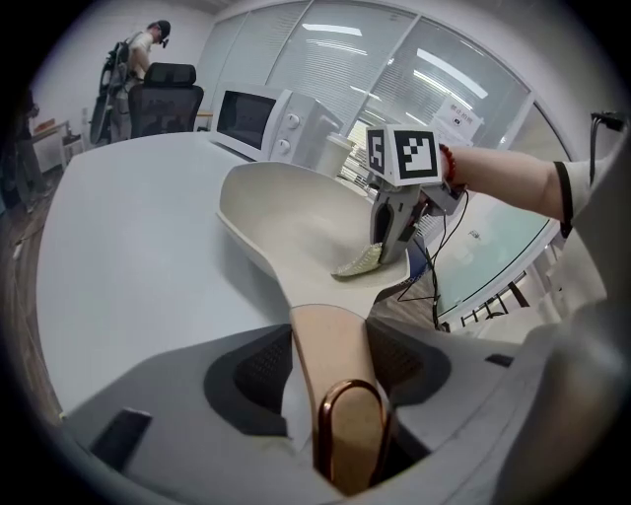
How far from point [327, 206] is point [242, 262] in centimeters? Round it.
Roughly 23 centimetres
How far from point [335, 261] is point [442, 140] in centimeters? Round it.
Roughly 128 centimetres
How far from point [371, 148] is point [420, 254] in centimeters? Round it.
Roughly 31 centimetres
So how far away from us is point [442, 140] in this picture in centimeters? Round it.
Roughly 77 centimetres
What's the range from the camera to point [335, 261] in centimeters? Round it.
Roughly 27 centimetres
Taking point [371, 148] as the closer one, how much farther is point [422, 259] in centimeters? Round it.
Roughly 18 centimetres
